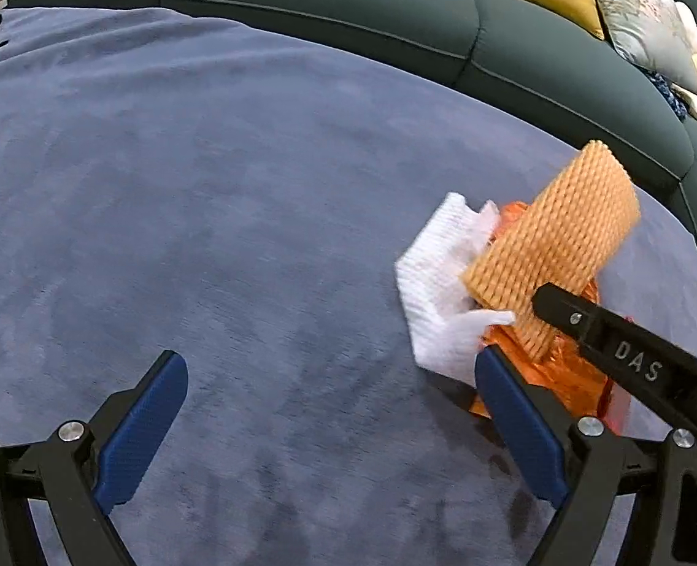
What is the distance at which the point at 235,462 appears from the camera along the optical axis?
14.8cm

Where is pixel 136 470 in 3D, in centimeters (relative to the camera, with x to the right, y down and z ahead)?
(-5.1, 4.8, 7.5)

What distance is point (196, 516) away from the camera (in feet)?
0.433

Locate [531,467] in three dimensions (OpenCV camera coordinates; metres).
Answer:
(0.045, 0.047, 0.078)

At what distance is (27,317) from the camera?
14.6 cm

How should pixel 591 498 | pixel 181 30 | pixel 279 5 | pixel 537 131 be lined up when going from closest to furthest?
pixel 591 498, pixel 181 30, pixel 537 131, pixel 279 5

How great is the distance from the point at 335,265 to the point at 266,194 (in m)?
0.060

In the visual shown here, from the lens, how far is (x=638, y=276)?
0.264m

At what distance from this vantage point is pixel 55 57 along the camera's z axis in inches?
8.96

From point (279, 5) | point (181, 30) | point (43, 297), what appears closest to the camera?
point (43, 297)

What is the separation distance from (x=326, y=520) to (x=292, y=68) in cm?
31.4

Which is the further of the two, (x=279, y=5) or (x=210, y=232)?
(x=279, y=5)

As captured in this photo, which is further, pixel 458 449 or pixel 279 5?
pixel 279 5

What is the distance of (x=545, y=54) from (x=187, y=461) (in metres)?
0.875

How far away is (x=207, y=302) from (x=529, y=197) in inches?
9.56

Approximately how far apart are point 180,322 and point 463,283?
14.4 cm

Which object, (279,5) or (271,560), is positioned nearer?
(271,560)

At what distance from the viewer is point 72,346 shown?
14.8cm

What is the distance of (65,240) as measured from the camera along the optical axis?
0.555 ft

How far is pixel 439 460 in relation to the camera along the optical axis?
0.550 ft

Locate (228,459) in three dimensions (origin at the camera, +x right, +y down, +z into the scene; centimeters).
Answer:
(-5.1, 7.9, 14.7)

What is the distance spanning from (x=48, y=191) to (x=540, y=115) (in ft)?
2.834

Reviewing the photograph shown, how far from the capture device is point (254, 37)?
0.291 metres
